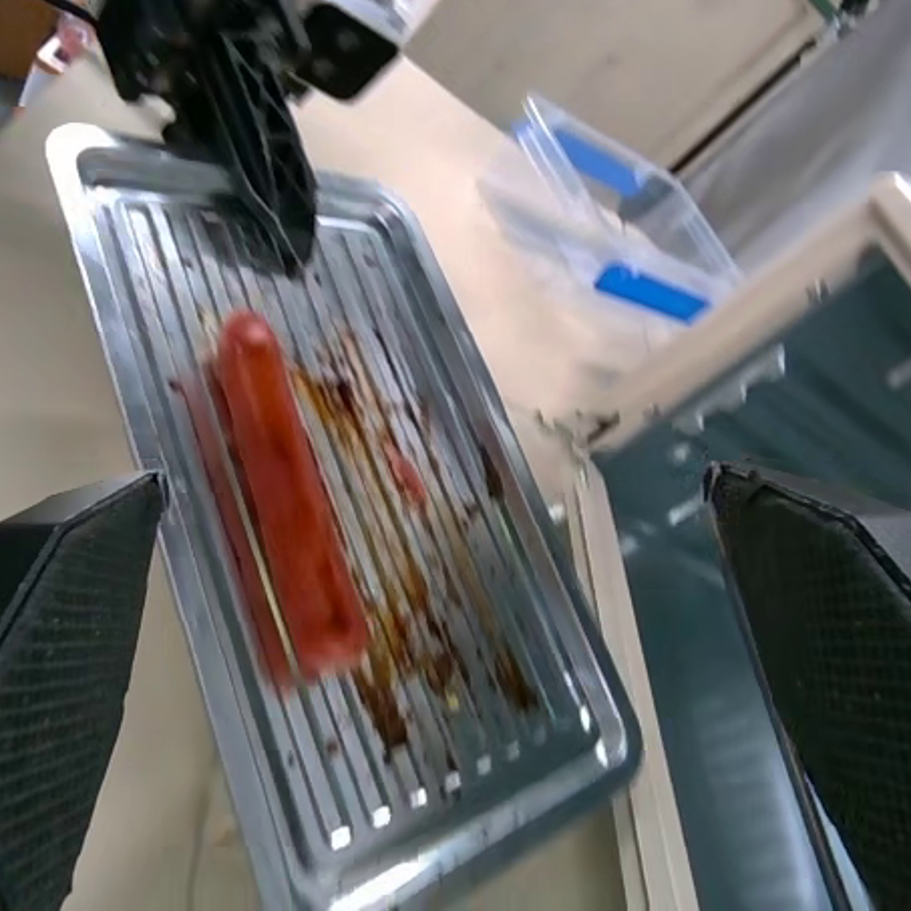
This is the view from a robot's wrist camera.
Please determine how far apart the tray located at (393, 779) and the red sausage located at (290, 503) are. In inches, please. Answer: 3.0in
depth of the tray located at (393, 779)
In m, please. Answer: 0.207m
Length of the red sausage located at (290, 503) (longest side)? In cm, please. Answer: 10.1cm
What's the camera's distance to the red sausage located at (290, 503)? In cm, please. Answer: 21.1cm
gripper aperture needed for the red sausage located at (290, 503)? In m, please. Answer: 0.020m
